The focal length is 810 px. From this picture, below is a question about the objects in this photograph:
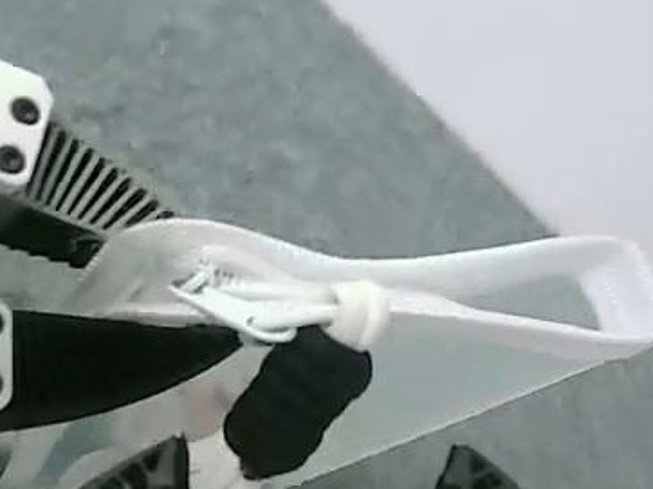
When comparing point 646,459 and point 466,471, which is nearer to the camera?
point 466,471

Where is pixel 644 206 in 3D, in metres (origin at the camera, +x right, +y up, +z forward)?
(0.196, 0.023, 0.527)

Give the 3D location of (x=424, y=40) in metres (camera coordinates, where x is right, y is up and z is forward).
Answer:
(0.064, 0.134, 0.556)

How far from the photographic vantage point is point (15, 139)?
0.16 metres

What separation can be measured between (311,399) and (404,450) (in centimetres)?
22.7

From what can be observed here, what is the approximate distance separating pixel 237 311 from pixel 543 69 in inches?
15.62

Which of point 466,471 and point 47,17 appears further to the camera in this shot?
point 47,17

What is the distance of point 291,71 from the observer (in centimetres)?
49.2

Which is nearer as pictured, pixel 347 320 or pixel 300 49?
pixel 347 320

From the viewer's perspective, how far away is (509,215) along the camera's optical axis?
1.735 ft

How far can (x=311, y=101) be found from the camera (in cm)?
48.8

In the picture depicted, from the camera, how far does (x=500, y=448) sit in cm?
42.5

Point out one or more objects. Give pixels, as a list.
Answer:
- translucent white pouch (469, 338)

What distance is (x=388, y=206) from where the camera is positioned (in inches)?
18.65

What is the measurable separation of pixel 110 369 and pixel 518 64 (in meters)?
0.41

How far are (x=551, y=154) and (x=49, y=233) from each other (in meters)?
0.41

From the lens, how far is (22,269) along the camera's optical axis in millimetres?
341

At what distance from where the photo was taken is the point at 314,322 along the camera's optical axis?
175 millimetres
